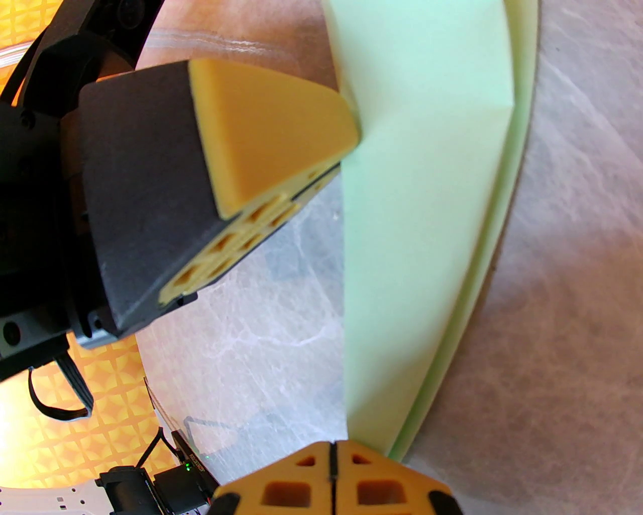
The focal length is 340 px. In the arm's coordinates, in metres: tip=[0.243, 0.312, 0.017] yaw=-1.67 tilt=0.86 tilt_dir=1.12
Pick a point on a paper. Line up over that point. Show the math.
Paper: at (425, 72)
Spot straight below the gripper: (352, 432)
Gap right in the image ≈ 0.021 m
Gap up in the image ≈ 0.097 m
Image right, in the arm's axes = (cos(yaw), sin(yaw)) = (cos(-1.67), sin(-1.67)) = (-0.099, -0.995)
Image up, in the arm's axes = (-sin(yaw), cos(yaw)) = (0.995, -0.099)
Move = gap right * image right + gap up * image up = 0.021 * (-0.099, -0.995) + 0.097 * (0.995, -0.099) = (0.094, -0.030) m
New position = tip + move = (0.243, 0.312) + (0.094, -0.030) = (0.337, 0.282) m
Length of the move = sqrt(0.094^2 + (-0.030)^2) = 0.099 m
Already lined up (within 0.02 m)? 0.099 >= 0.02, so no
